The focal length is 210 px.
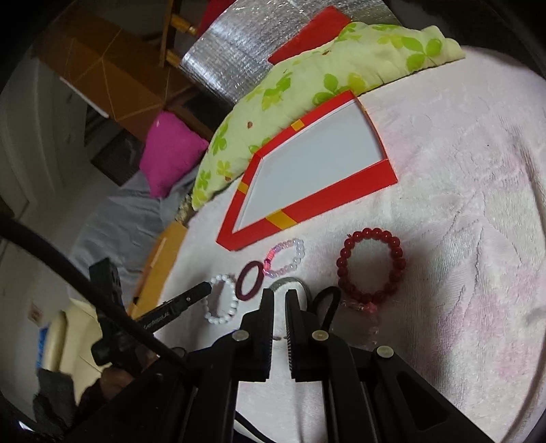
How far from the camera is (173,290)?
464mm

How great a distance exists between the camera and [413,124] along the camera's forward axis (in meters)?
0.19

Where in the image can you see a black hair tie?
(327, 302)

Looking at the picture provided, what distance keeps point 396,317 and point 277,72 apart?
67.6cm

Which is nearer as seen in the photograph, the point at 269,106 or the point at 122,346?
the point at 122,346

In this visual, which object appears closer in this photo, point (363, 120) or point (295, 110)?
point (363, 120)

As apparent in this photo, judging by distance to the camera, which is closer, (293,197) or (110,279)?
(110,279)

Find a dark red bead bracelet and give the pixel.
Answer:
(372, 265)

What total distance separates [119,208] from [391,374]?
1.13 m

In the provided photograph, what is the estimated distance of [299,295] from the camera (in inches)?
7.33

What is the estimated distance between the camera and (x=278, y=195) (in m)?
0.32

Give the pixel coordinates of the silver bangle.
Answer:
[290, 283]

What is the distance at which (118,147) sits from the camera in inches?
127.99

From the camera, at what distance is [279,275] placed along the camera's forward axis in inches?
8.87

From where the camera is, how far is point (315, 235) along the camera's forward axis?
218mm

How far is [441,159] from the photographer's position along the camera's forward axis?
0.15 m

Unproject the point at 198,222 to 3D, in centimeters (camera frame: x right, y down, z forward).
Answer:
(-24.5, -5.5, 62.2)

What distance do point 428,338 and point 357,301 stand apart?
62 mm

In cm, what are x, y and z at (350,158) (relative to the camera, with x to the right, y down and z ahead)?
(9.3, -10.2, 23.9)

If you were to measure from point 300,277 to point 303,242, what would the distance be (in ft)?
0.13
